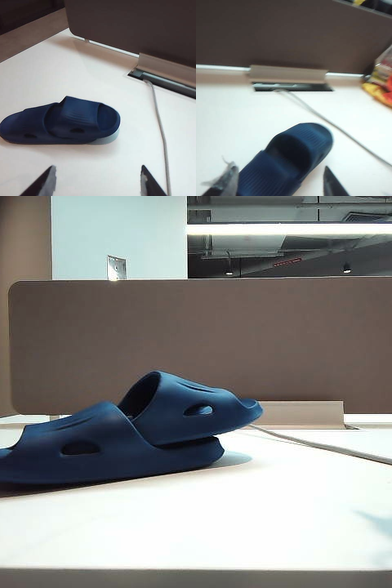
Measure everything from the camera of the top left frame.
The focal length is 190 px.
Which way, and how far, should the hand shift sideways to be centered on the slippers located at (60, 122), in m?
0.131 m to the left
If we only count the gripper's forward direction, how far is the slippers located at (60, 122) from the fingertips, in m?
0.285 m
